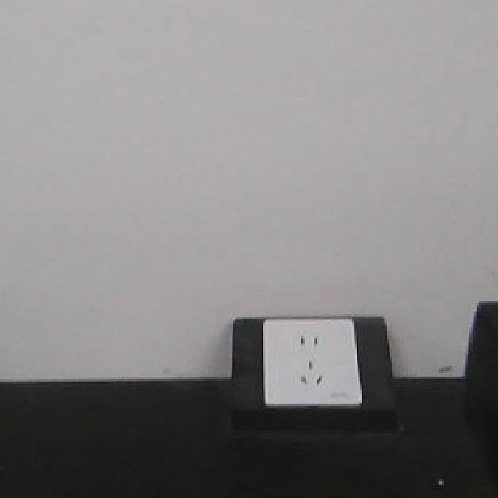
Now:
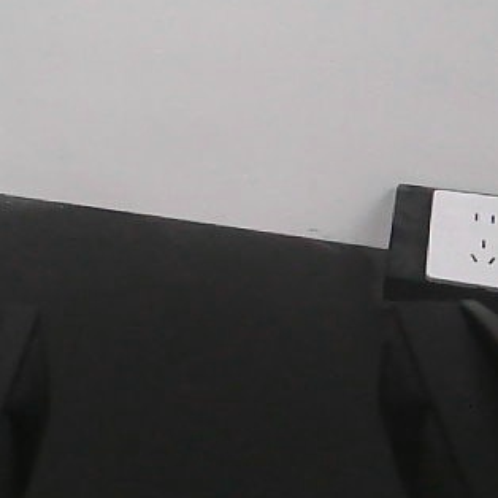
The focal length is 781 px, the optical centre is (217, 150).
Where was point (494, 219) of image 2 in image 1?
[316, 341]
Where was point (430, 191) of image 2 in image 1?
[261, 321]
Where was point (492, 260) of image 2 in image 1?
[319, 380]
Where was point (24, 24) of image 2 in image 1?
out of view
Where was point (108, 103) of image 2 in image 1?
out of view
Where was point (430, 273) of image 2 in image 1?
[268, 401]
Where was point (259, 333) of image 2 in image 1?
[118, 489]
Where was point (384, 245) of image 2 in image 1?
[228, 376]
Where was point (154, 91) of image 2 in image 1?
out of view
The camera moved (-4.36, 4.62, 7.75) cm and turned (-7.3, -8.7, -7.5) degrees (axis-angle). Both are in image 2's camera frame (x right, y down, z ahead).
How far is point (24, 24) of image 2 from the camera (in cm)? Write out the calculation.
Match in image 1: out of view, so can't triangulate
Estimated depth ≈ 75.8 cm
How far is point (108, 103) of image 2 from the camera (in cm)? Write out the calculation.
Match in image 1: out of view, so can't triangulate
Estimated depth ≈ 76.5 cm
